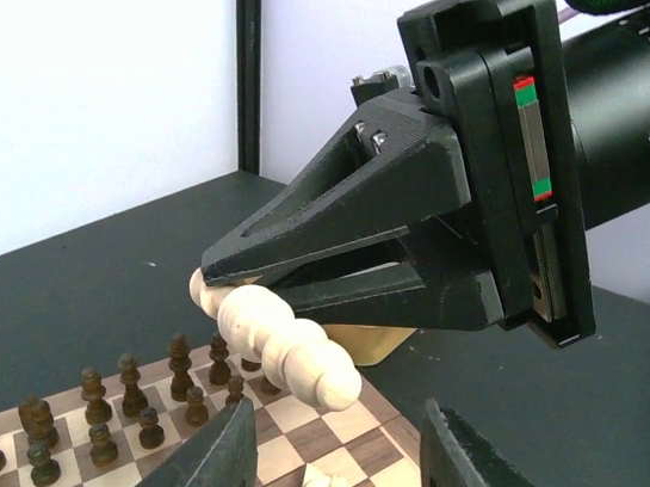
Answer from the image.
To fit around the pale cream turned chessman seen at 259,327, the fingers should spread 1.5 cm.
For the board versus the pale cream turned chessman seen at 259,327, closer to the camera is the pale cream turned chessman.
